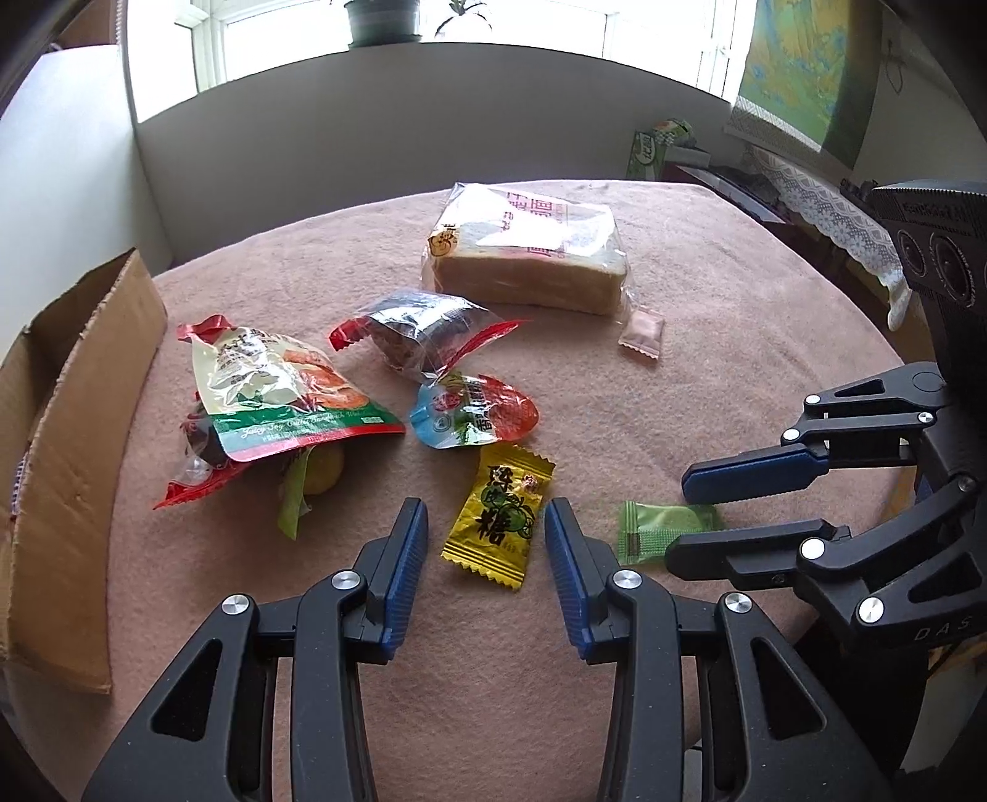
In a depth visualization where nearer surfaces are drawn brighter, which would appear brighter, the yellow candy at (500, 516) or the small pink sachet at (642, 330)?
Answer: the yellow candy
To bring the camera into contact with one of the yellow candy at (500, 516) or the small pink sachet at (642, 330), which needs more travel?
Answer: the small pink sachet
